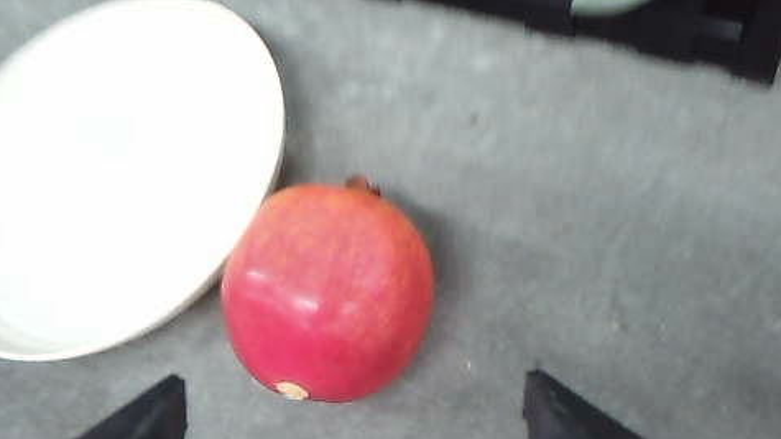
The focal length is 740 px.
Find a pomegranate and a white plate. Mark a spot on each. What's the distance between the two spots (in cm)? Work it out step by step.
Pomegranate: pixel (328, 291), depth ≈ 24.0 cm
White plate: pixel (102, 173), depth ≈ 38.8 cm
Gap across the image ≈ 13.1 cm
Depth gap = 38.8 - 24.0 = 14.8 cm
Distance = √(gap across the image² + depth gap²) = √(13.1² + 14.8²) = 19.8 cm
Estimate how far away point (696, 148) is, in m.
0.30
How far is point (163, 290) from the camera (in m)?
0.34
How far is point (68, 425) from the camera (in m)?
0.33
